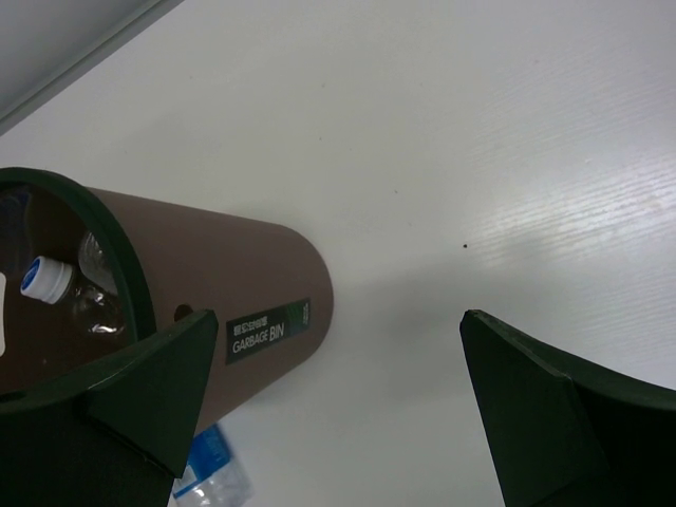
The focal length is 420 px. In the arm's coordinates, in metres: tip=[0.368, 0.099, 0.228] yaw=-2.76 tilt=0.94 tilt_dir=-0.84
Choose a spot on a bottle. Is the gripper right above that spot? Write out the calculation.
Bottle: pixel (53, 282)
Going straight down, the gripper lands at: (455, 283)
Error right in the image: about -0.245 m
Error up in the image: about 0.006 m
Image right, in the arm's axes = (cos(yaw), sin(yaw)) = (cos(-2.76), sin(-2.76)) = (-0.928, -0.372)
Image up, in the arm's axes = (-sin(yaw), cos(yaw)) = (0.372, -0.928)
Move = error right * image right + error up * image up = -0.245 * (-0.928, -0.372) + 0.006 * (0.372, -0.928) = (0.230, 0.086) m
Goal = tip + move = (0.368, 0.099) + (0.230, 0.086) = (0.598, 0.185) m
Distance to move = sqrt(0.230^2 + 0.086^2) = 0.246 m
Lined up (within 0.02 m)? 0.246 >= 0.02, so no
